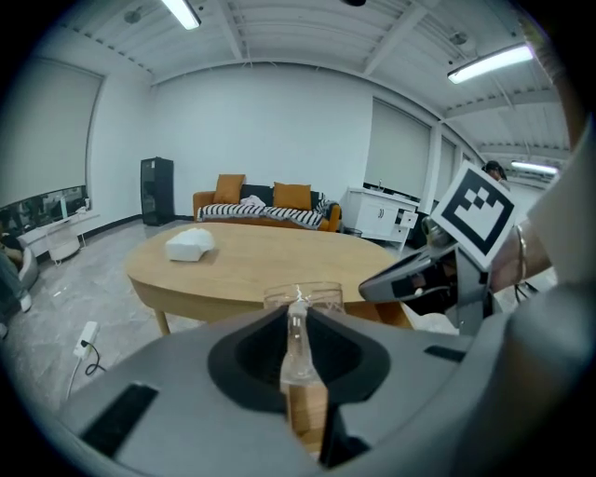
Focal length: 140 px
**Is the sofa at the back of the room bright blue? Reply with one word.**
No

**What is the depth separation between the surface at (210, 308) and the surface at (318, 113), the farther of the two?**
137 centimetres

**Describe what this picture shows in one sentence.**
A wide-angle view from a gripper shows a light wooden table in a white-walled room, with an orange sofa and a white cabinet behind it and a black-and-white square marker on a device to the right.

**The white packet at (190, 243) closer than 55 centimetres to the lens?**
Yes

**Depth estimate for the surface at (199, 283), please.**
26 centimetres

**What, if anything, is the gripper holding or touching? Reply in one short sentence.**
The gripper seems to be holding a clear, see-through object between its dark jaws.

